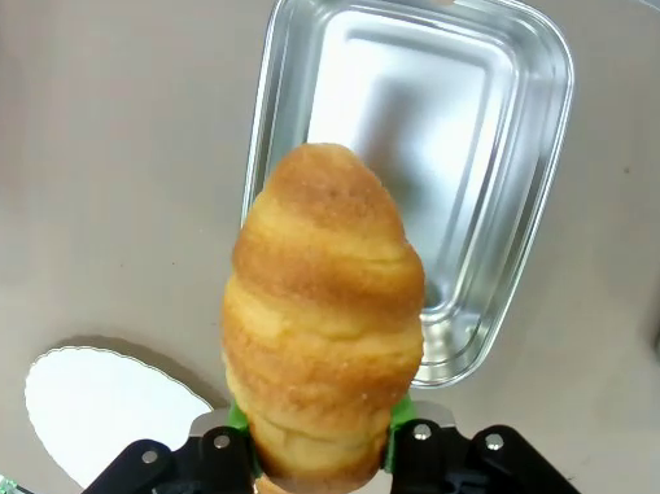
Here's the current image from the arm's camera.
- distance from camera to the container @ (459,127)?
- About 230mm from the camera.
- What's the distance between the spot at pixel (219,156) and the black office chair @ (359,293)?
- I'd need a view that shows the black office chair, and this one doesn't.
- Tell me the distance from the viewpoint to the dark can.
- No dark can in view, so I can't say.
